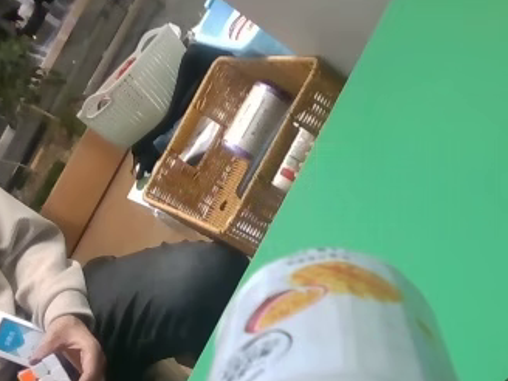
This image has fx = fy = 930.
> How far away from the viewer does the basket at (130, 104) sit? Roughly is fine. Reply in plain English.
Its depth is about 5 feet.
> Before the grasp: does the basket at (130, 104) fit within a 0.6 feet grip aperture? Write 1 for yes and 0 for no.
1
